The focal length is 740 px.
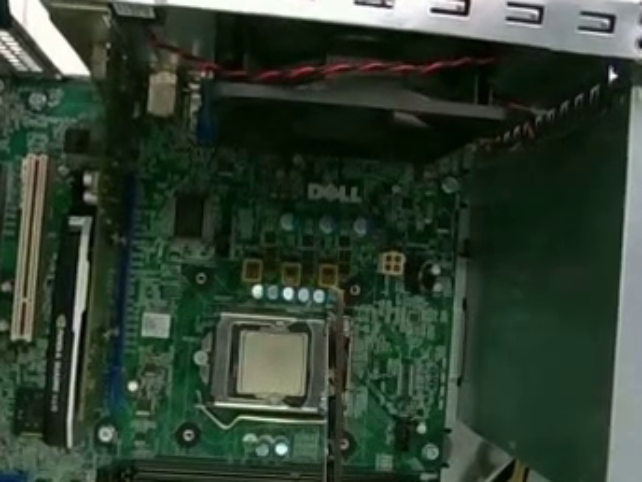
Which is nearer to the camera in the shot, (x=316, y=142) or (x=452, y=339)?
(x=316, y=142)

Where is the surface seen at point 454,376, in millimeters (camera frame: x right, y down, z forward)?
(67, 69, 377)

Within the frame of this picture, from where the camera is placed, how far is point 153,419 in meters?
0.350

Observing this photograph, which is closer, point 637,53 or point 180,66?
point 637,53

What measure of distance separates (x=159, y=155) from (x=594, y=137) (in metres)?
0.198

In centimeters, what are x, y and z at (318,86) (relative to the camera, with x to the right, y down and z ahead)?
(-0.1, -4.6, 22.1)

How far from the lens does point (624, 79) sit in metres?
0.241

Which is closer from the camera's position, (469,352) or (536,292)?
(536,292)

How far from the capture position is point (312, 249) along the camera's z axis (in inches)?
14.29

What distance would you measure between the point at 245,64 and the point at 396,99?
4.7cm

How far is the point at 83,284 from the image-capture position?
28.0cm

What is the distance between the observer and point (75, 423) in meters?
0.278

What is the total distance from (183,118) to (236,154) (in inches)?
1.20

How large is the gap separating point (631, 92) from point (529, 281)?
0.301ft

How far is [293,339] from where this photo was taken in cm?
35.4

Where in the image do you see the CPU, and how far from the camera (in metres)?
[269, 363], 0.352 metres

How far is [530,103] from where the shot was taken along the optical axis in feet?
0.980

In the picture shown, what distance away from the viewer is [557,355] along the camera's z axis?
10.66 inches
